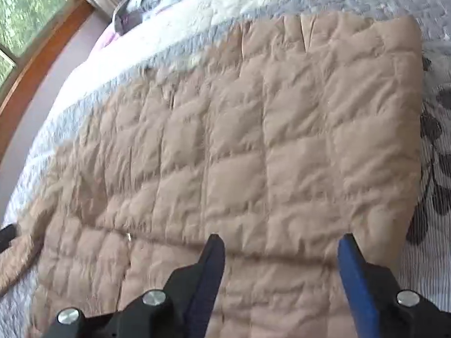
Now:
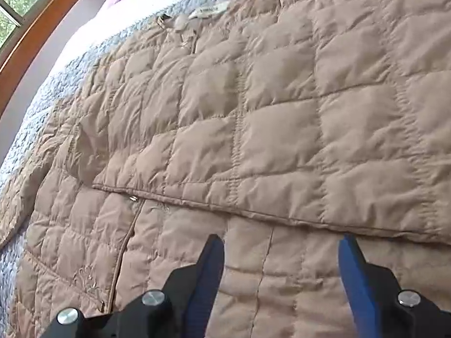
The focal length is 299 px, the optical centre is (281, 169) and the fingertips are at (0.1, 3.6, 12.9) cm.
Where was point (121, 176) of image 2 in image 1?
[118, 218]
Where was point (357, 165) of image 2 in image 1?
[291, 207]
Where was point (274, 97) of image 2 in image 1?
[230, 151]
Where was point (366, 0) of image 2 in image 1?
[309, 52]
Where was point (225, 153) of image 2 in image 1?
[195, 200]
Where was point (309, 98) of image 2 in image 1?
[258, 151]
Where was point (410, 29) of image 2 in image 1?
[341, 80]
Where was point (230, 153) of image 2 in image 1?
[199, 200]
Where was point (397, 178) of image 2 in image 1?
[321, 217]
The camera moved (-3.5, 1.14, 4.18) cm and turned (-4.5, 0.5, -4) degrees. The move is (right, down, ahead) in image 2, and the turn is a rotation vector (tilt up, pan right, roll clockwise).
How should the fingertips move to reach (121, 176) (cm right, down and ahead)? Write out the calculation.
Match in image 1: (118, 218)
Lens distortion: too large to triangulate
Depth ≈ 23.8 cm
Right of the camera ≈ -14.3 cm
Down from the camera ≈ 0.6 cm
Offset = (right, down, depth) - fingertips = (-14.3, 0.6, 23.8) - (0.1, 3.6, 12.9) = (-14.4, -3.0, 10.9) cm
Is that point where the fingertips would close? no
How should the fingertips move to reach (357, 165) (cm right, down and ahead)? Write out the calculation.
Match in image 1: (291, 207)
Lens distortion: small
Without the rotation = (291, 207) rotated by (4.5, -0.5, 4) degrees = (286, 184)
Parallax in x = 286 - 357 = -71 px
Pixels from centre = 286 - 281 = 5 px
Depth = (focal length · move right - pixels from centre · move ahead) / parallax = (299 · (-3.5) - 5 · 4.18) / (-71) = (-1046.5 - 20.9) / (-71) = -1067.4 / (-71) = 15.0 cm
Right of the camera = (x - centre x) · depth / focal length = (357 - 281) · 15.0 / 299 = 3.8 cm
Down from the camera = (y - centre y) · depth / focal length = (165 - 169) · 15.0 / 299 = -0.2 cm
Offset = (right, down, depth) - fingertips = (3.8, -0.2, 15.0) - (0.1, 3.6, 12.9) = (3.7, -3.8, 2.1) cm
Is that point where the fingertips would close? no
